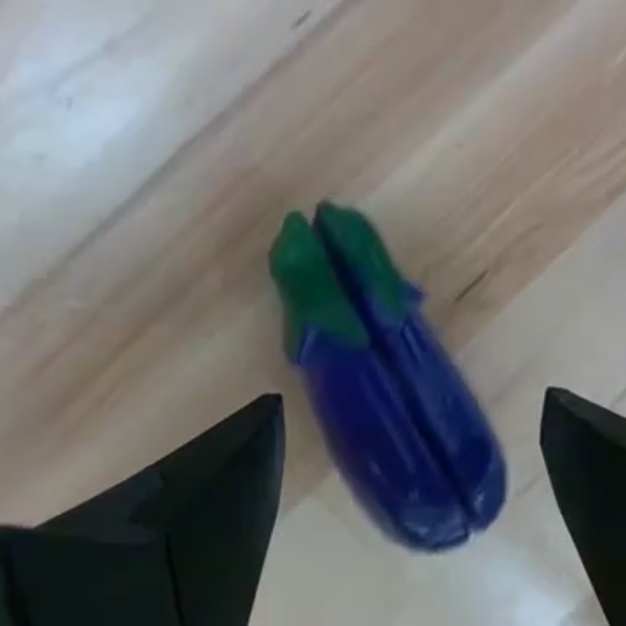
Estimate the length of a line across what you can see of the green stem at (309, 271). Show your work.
Actual span ≈ 2.4 cm
Opposite edges: (296, 213), (323, 330)
Apparent span = √((323 − 296)² + (330 − 213)²) = 120 px
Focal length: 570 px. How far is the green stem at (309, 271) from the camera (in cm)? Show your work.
Depth = focal length × actual span ÷ apparent span = 570 × 2.4 ÷ 120 = 11.4 cm
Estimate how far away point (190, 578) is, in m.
0.063
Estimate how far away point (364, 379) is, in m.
0.105
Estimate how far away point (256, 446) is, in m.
0.085
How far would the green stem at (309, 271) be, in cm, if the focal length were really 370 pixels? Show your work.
Depth = focal length × actual span ÷ apparent span = 370 × 2.4 ÷ 120 = 7.4 cm
